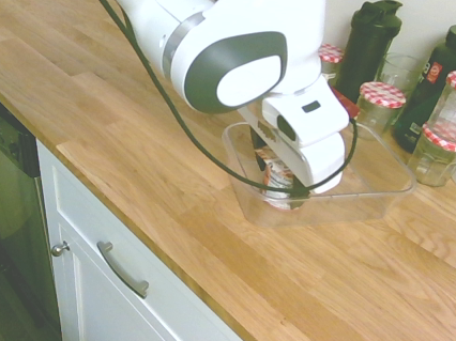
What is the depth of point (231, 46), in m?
0.37
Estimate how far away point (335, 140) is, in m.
0.46
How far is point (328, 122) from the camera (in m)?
0.45
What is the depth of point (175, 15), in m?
0.42
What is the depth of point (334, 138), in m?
0.46
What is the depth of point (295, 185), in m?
0.55
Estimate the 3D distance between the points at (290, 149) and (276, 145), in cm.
3.6
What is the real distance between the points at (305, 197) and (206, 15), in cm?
30.8
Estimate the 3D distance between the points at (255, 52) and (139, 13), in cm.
14.1
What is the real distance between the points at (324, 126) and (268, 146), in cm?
18.5
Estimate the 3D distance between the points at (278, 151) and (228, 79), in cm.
19.5
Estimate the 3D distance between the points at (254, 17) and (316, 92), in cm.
13.3
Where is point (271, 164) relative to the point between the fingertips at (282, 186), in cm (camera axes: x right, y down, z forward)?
-1.2, -3.3, 2.0
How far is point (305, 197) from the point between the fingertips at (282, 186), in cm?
6.0
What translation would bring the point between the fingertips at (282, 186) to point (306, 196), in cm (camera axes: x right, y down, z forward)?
2.0, 0.8, -5.8
